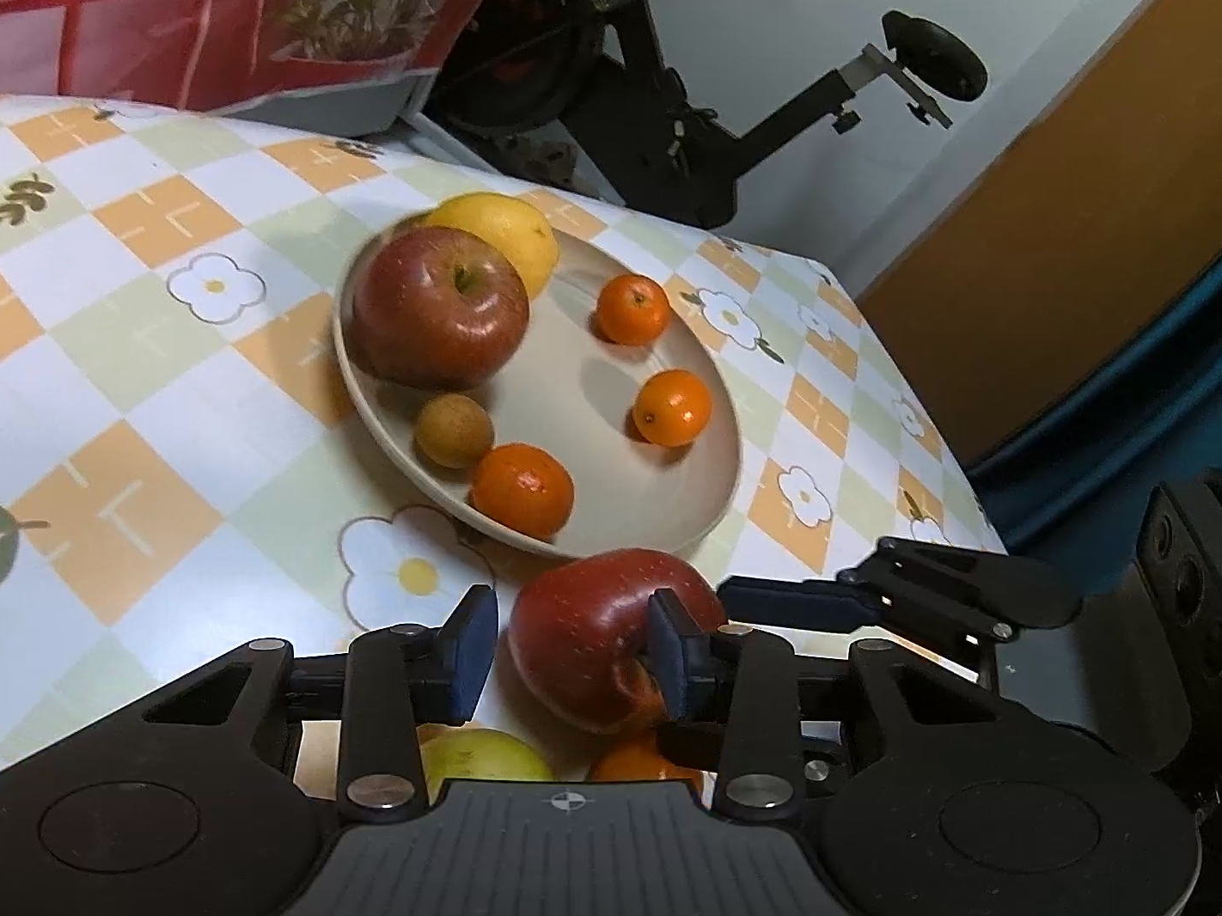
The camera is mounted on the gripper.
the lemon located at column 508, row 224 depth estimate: 0.26 m
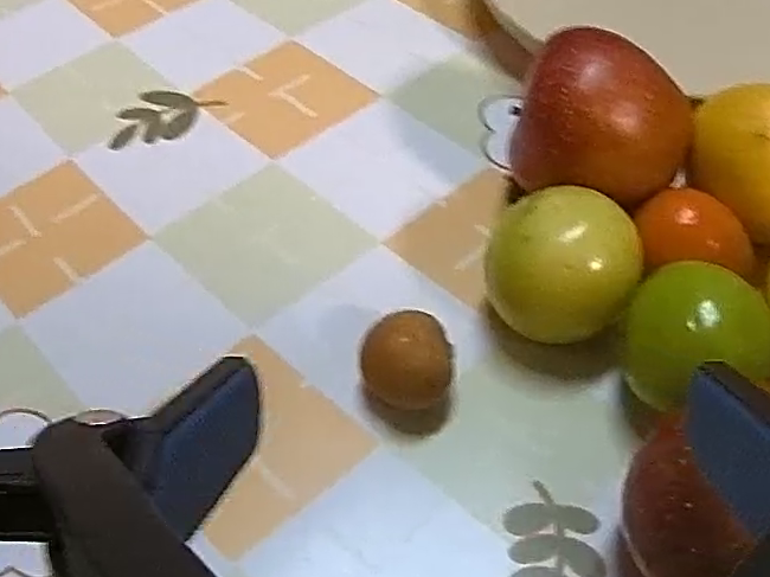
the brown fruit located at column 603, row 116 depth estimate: 0.27 m
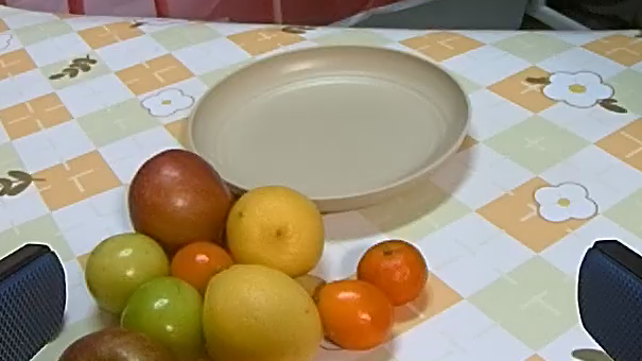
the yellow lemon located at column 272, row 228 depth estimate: 0.41 m
